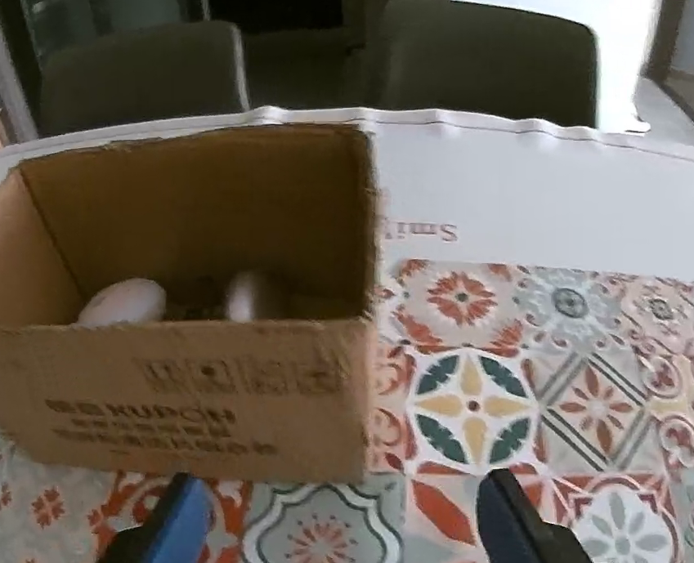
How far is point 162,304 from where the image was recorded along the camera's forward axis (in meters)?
0.329

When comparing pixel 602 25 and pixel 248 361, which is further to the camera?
pixel 602 25

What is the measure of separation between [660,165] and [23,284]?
693 mm

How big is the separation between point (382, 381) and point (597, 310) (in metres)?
0.192

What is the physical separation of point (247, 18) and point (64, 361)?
3.345 meters

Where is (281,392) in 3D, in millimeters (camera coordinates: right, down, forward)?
(-27, 45, 202)

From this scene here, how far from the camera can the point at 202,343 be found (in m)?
0.180

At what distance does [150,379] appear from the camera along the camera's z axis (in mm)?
198

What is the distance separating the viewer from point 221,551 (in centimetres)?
24.9

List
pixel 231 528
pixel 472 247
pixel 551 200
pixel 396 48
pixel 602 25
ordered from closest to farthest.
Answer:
pixel 231 528 < pixel 472 247 < pixel 551 200 < pixel 396 48 < pixel 602 25

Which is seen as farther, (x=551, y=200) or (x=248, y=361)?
(x=551, y=200)

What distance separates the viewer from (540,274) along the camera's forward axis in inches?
15.97

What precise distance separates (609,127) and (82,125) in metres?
1.490

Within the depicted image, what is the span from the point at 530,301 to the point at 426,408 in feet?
0.441

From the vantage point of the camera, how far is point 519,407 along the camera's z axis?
1.029 feet

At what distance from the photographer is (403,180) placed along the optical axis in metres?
0.510

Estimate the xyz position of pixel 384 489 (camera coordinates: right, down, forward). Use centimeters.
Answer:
(2.2, 12.0, 27.6)

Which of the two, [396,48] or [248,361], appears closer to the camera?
[248,361]

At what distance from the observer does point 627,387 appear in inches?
12.60

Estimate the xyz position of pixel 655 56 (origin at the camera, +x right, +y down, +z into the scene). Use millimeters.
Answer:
(2160, -1674, 2835)

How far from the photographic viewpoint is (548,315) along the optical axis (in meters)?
0.373

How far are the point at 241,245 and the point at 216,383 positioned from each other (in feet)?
0.502

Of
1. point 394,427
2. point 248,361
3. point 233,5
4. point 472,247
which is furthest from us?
point 233,5
